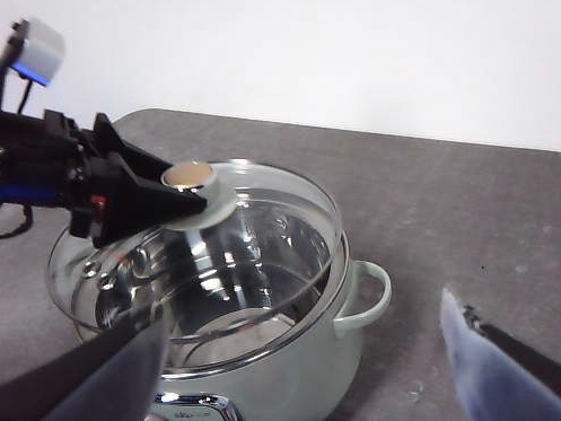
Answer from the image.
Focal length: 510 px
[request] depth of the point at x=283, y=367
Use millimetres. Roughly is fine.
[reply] 357 millimeters
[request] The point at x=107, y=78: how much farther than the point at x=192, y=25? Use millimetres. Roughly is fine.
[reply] 175 millimeters
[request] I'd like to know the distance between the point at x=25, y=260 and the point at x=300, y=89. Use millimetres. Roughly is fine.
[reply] 508 millimeters
